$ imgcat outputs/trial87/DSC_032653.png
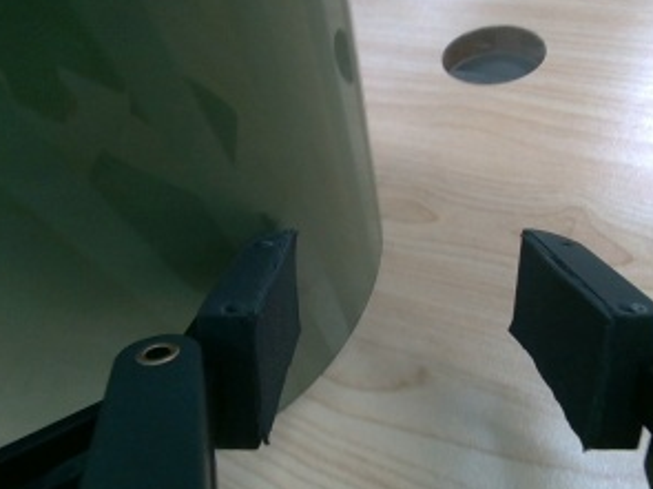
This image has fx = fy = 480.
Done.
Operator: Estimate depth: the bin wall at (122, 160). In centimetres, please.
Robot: 8.3 centimetres
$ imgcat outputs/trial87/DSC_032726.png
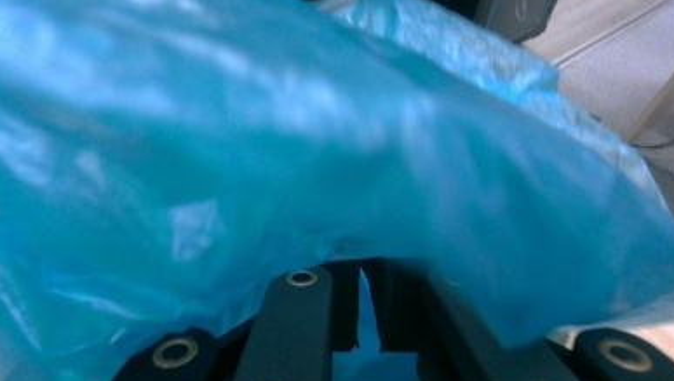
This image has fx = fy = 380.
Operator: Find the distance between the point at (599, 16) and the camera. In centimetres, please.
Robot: 205.7 centimetres
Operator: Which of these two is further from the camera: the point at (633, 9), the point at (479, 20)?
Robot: the point at (633, 9)
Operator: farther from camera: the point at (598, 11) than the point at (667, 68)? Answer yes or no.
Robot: yes
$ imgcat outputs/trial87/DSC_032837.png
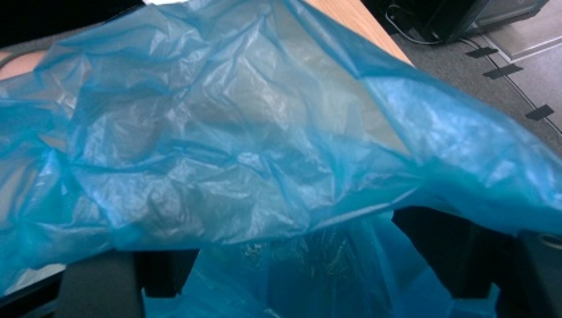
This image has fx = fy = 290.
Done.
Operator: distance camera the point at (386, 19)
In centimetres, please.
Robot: 137.8 centimetres
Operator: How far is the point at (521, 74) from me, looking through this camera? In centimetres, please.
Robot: 138.1 centimetres
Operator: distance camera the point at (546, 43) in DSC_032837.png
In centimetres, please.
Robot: 149.5 centimetres
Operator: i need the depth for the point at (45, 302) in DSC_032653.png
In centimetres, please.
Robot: 9.0 centimetres
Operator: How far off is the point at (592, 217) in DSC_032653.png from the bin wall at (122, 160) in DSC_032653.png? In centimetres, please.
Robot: 14.8 centimetres
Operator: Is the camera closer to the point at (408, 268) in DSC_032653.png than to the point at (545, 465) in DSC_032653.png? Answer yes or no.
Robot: no
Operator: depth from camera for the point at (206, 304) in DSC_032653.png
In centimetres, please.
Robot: 7.2 centimetres
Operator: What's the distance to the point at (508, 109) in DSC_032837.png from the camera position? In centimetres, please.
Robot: 128.2 centimetres
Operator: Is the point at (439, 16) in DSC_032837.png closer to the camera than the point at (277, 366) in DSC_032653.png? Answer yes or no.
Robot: no
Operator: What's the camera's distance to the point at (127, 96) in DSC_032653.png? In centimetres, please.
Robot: 7.8 centimetres
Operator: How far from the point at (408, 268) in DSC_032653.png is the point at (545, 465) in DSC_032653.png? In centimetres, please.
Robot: 7.5 centimetres
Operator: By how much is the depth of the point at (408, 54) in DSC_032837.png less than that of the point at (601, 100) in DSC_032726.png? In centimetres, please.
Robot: 24.3 centimetres
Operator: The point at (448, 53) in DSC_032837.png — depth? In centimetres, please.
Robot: 139.0 centimetres
